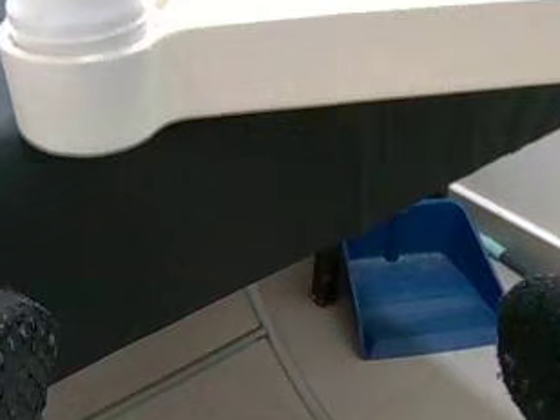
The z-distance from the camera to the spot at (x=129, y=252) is 32.2cm.
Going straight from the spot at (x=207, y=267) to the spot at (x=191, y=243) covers 1.8cm.
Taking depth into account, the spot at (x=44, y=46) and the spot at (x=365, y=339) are 86.9cm apart.
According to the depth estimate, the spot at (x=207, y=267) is 35.3cm from the camera.
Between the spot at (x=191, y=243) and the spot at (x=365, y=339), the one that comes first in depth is the spot at (x=191, y=243).
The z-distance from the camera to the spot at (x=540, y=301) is 9.6cm.
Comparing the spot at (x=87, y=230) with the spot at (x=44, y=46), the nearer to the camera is the spot at (x=44, y=46).
